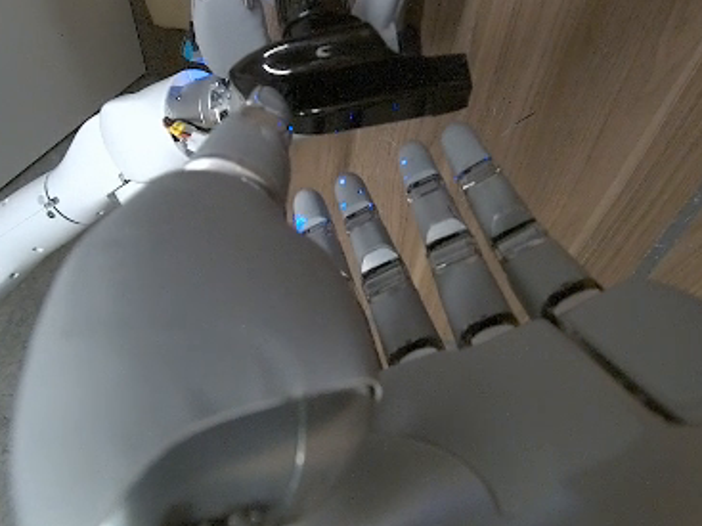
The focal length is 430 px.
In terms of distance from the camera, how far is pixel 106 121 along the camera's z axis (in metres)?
0.361

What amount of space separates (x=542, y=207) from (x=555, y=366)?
472 millimetres

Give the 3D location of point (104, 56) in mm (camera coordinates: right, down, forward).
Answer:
(-759, -586, 1320)

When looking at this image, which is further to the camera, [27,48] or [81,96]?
[81,96]

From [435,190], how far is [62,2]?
141.5cm

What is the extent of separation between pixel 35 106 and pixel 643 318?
146.8 cm

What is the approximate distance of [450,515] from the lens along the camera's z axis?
54 millimetres

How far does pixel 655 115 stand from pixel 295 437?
47.3 cm

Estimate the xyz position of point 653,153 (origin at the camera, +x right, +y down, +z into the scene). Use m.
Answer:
(0.302, -0.100, 0.417)

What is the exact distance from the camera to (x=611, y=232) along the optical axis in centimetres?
48.8

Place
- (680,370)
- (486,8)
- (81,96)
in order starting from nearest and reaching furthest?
(680,370)
(486,8)
(81,96)

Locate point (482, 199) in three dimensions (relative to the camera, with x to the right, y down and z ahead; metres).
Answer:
(0.039, -0.017, 0.124)

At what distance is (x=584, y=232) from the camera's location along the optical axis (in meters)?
0.497

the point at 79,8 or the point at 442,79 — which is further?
the point at 79,8

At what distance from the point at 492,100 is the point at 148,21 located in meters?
1.377

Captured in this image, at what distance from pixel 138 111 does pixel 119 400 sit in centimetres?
35.5

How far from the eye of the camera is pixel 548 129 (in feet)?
1.406

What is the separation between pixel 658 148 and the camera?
0.412 meters

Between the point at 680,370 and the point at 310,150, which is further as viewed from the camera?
the point at 310,150

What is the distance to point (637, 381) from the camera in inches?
2.49

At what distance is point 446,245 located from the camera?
0.123 metres

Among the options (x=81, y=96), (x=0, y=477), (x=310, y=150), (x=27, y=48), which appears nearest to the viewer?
(x=310, y=150)

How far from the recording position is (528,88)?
408 millimetres
